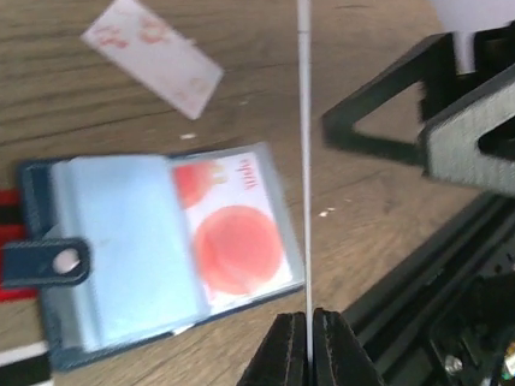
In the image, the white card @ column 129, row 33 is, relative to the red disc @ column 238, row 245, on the left.
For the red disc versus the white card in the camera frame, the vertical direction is down.
